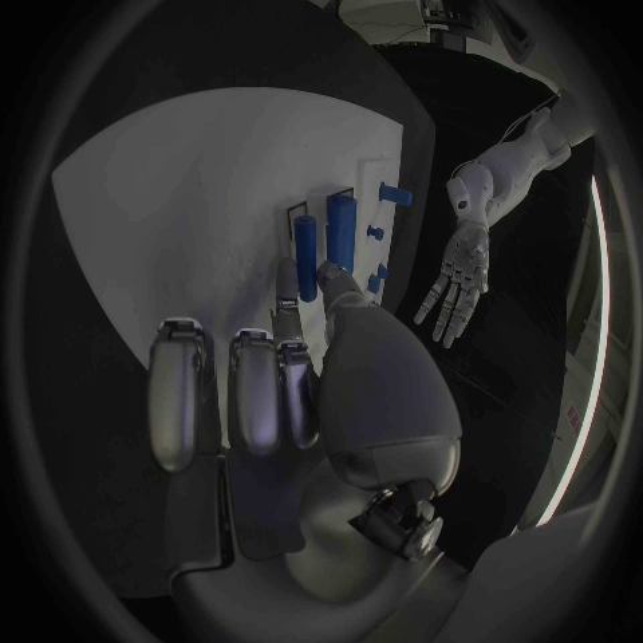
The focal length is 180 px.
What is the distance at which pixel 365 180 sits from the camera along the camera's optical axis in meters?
0.179

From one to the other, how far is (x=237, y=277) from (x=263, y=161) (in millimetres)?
64

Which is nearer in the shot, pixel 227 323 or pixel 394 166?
pixel 227 323

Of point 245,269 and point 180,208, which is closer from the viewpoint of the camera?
point 180,208

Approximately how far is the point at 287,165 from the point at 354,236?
0.243 feet

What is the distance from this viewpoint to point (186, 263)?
0.082 metres

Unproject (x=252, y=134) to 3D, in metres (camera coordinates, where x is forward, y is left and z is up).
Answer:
(0.082, 0.039, 0.090)

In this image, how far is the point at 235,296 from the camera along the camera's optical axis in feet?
0.380

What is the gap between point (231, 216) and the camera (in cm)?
9.4

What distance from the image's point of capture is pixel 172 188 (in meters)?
0.062

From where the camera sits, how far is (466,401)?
730mm

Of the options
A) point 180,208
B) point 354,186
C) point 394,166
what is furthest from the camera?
point 394,166

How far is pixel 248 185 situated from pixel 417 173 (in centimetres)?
47.2

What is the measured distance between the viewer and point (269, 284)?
0.138 m

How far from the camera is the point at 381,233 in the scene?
212 mm

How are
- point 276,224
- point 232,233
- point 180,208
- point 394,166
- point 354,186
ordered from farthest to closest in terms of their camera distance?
point 394,166 > point 354,186 > point 276,224 > point 232,233 > point 180,208

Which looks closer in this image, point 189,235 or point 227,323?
point 189,235

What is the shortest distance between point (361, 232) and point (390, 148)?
0.436ft

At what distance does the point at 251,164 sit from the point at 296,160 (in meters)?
0.039

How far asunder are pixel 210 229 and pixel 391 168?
0.881 feet

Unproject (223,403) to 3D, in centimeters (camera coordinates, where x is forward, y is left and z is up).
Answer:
(13.2, 7.9, -5.5)

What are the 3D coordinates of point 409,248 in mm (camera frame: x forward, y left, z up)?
(531, -302, 192)

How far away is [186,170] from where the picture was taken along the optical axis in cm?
6.4
